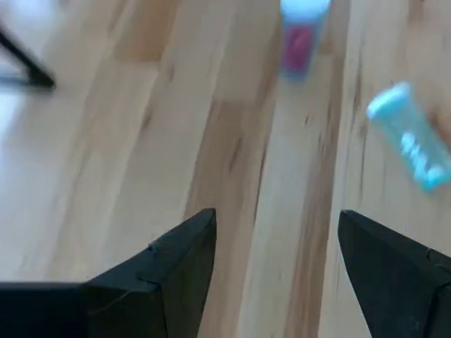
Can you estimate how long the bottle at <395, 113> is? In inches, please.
2.6 inches

